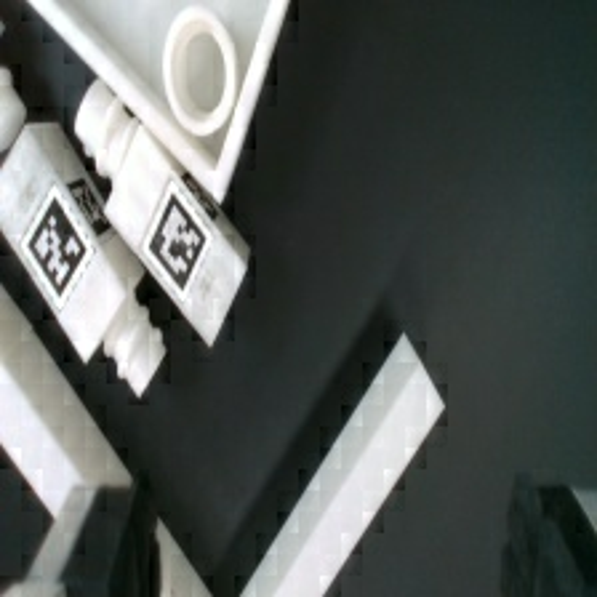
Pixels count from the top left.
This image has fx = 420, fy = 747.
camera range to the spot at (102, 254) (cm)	20.7
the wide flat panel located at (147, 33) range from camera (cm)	21.8
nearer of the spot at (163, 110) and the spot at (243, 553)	spot at (163, 110)
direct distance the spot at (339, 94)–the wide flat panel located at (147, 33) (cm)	10.2
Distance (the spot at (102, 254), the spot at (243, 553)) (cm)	13.2
